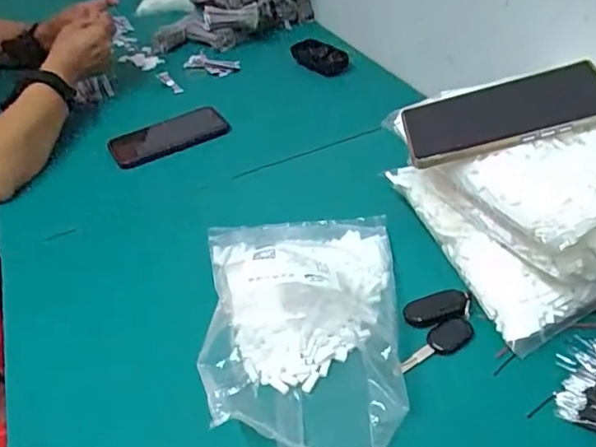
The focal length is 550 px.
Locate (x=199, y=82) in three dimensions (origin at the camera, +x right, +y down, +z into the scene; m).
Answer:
(-0.167, -0.239, 0.958)

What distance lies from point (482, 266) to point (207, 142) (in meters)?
0.436

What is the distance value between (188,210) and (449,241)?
388 mm

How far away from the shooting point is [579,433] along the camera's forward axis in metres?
0.390

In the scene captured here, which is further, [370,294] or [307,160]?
[307,160]

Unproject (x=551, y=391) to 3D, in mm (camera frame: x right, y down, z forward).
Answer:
(198, 131, 413)

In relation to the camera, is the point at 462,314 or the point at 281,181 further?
the point at 281,181

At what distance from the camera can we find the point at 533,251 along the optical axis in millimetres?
421

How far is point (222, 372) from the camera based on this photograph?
0.397 meters

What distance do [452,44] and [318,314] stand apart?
118.4 centimetres

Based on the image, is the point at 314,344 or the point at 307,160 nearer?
the point at 314,344

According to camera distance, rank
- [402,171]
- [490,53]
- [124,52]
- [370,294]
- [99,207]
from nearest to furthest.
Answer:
[370,294], [402,171], [99,207], [124,52], [490,53]

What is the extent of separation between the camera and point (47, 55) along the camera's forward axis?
955 millimetres

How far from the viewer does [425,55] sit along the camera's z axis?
1478 millimetres

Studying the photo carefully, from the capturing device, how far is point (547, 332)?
1.443 feet

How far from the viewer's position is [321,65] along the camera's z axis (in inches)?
38.54

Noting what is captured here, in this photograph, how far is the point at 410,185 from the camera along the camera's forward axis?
578 mm

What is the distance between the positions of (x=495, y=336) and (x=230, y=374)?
8.97 inches

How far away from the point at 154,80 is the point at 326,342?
63.2 cm

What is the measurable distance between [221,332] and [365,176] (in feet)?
1.421

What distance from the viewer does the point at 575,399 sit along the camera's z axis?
391mm

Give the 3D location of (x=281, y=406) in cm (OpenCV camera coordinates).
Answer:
(-1.3, 14.6, 43.4)

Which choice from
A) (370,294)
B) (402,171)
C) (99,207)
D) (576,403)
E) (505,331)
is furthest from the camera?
(99,207)
